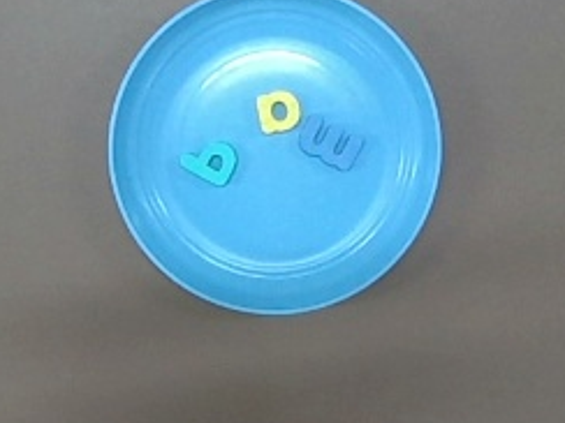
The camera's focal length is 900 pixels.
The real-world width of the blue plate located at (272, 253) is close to 0.198 metres.
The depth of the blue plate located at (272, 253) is 0.560 metres.
